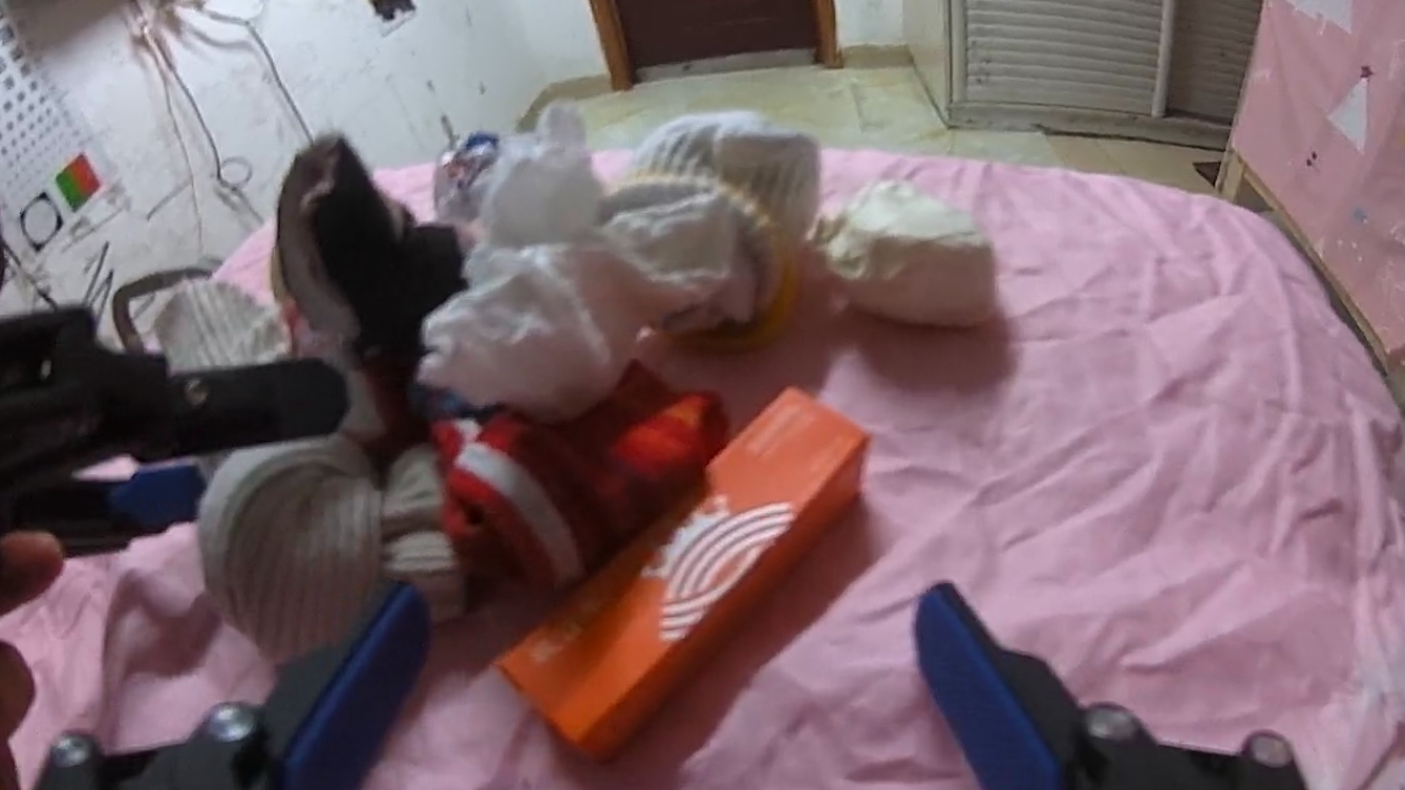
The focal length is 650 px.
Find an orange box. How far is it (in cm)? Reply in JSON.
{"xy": [690, 579], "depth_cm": 12.3}
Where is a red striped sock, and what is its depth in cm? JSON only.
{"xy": [574, 474], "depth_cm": 12.8}
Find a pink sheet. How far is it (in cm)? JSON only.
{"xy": [1025, 495], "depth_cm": 14.0}
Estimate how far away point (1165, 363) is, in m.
0.148
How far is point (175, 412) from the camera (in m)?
0.099
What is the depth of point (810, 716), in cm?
11.7
